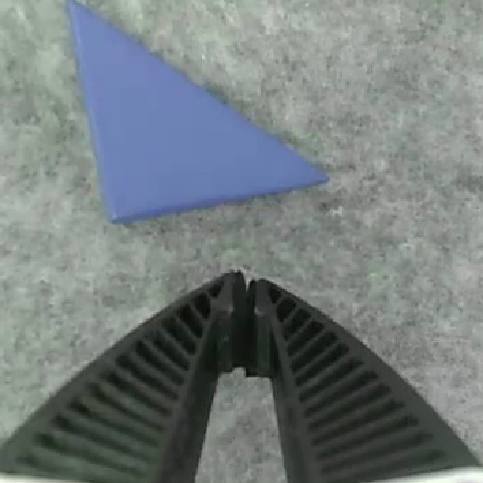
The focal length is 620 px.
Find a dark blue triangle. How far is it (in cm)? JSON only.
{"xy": [163, 135], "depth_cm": 12.8}
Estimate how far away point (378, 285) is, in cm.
14.3
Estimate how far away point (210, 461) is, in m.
0.132
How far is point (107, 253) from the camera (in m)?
0.133
